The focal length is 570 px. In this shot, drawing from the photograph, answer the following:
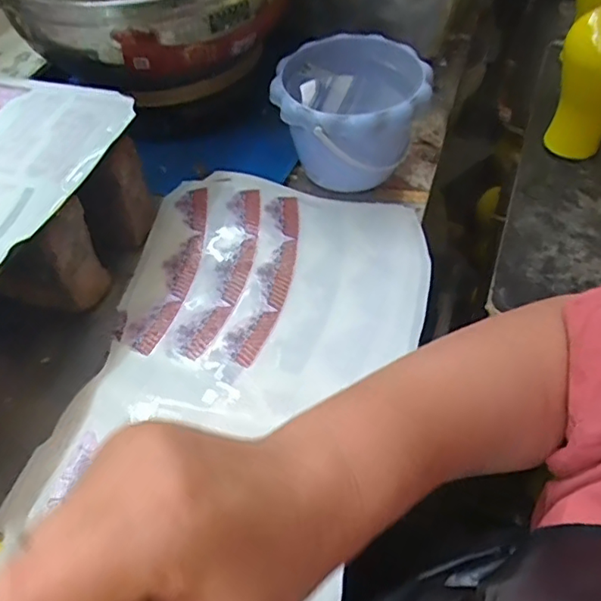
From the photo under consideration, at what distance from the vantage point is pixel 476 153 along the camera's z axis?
1.145m

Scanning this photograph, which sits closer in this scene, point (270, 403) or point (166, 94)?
point (270, 403)

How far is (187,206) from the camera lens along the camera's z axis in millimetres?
610

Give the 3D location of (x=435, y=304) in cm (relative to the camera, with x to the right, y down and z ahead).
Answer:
(27.6, 0.8, 117.1)

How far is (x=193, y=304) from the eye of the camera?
54.0cm

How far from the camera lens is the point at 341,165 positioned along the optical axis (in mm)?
578

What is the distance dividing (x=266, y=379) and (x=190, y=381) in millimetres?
64

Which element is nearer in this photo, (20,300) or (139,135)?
(20,300)

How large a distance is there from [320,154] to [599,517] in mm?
415

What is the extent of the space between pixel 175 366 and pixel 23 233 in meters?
0.161

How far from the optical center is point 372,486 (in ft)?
0.735

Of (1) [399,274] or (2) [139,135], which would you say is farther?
(2) [139,135]

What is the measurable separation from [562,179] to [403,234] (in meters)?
0.301

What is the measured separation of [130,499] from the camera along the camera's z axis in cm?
15.8

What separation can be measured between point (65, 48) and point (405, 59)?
33.2 cm

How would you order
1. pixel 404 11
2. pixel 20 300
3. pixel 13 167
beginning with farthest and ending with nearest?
pixel 404 11 > pixel 20 300 > pixel 13 167

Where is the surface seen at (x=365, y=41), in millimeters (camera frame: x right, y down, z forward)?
(69, -271, 601)

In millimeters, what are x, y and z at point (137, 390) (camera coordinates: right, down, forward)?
(-136, 76, 480)

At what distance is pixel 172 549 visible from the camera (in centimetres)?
15.5

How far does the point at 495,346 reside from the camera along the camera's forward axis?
1.000ft

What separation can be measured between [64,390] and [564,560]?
1.317ft

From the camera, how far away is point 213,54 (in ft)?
1.844

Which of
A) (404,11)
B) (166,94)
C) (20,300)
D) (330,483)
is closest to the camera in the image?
(330,483)
